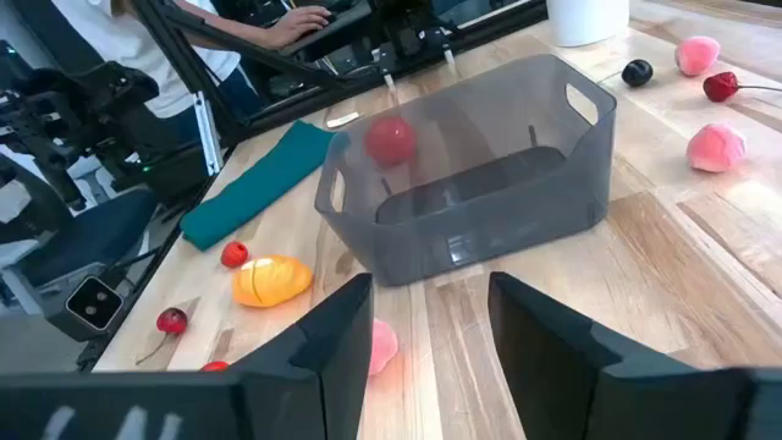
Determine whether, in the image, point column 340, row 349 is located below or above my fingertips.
In the image, point column 340, row 349 is below the fingertips.
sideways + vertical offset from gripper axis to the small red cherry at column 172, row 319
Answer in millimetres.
You'd move 205 millimetres left and 142 millimetres down.
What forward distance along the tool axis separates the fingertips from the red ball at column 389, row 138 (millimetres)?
279 millimetres ahead.
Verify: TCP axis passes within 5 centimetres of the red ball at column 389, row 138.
Yes
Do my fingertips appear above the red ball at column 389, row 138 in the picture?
No.
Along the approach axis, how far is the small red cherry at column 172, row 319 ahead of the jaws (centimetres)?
Around 19.1 centimetres to go.
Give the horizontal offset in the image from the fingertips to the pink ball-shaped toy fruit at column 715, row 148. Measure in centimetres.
Probably 19.9 centimetres right.
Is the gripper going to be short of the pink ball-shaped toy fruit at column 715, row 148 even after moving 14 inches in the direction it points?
No
